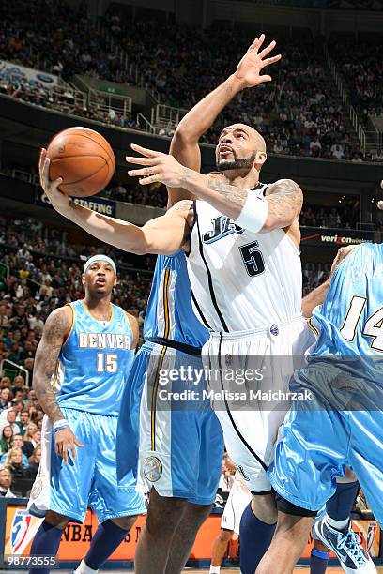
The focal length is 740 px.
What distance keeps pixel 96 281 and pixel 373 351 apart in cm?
270

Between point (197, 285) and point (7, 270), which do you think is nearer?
point (197, 285)

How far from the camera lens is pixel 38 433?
10.2 meters

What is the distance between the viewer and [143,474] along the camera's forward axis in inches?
149

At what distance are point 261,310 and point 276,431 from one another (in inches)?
22.6

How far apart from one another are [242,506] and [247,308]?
541 cm

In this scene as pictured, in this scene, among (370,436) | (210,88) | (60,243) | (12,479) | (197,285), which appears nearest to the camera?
(370,436)

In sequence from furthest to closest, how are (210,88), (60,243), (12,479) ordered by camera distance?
1. (210,88)
2. (60,243)
3. (12,479)

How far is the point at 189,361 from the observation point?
12.9 ft

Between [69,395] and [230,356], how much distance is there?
2.04 meters

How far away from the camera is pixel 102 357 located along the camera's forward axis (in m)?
5.39

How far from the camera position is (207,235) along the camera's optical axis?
3.67m

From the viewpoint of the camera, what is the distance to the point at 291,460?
3023 mm

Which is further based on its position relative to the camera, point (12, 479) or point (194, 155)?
point (12, 479)

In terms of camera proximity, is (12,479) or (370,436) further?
(12,479)

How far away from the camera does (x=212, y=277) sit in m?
3.62

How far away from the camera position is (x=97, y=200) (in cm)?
2314

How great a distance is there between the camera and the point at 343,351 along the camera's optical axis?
325 centimetres

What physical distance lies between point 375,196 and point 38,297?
1413cm

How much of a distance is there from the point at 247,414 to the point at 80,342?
86.7 inches

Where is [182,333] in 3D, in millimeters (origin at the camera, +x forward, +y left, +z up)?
(3984, 48, -249)

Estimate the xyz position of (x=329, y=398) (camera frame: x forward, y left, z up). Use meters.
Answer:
(3.11, -0.58, -0.47)

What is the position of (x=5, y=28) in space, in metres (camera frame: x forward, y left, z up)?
(24.14, 6.05, 8.40)
